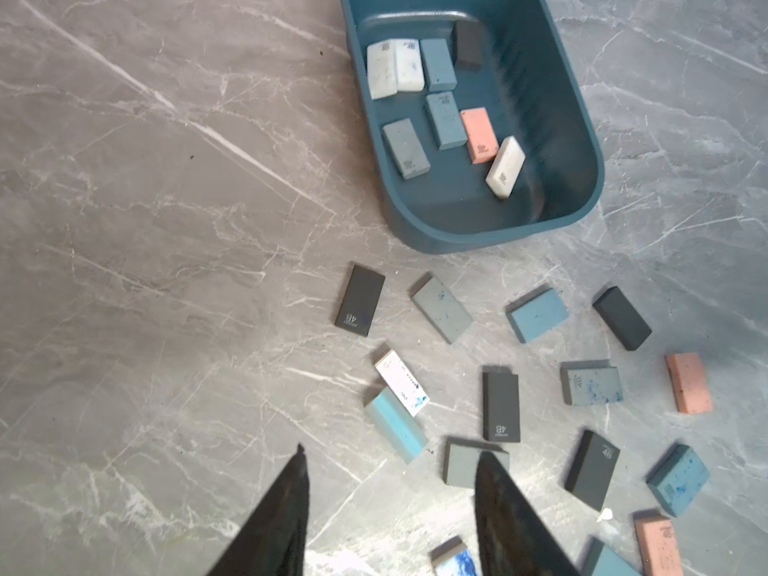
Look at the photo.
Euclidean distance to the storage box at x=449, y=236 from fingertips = 15 centimetres
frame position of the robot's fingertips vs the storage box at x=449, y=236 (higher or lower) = lower
